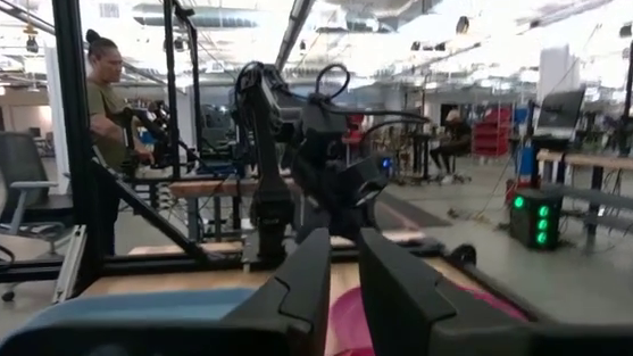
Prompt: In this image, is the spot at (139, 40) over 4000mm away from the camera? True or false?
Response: true

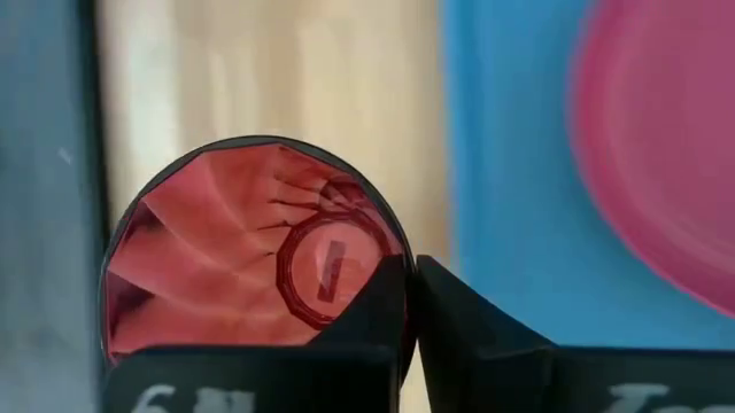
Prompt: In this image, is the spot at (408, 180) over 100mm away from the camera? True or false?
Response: true

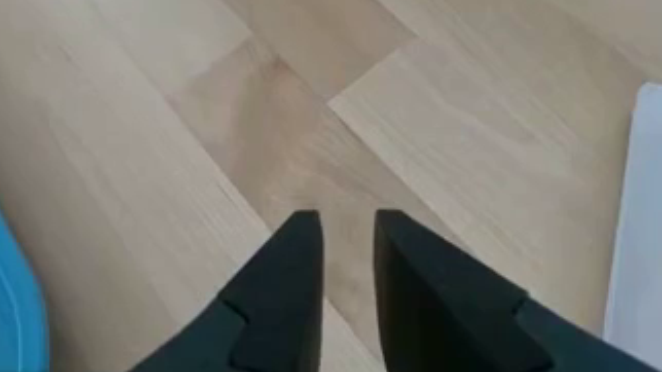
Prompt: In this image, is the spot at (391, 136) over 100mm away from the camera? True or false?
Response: true

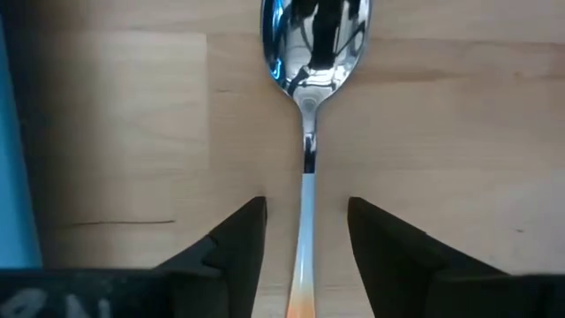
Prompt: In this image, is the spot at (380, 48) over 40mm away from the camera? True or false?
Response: true

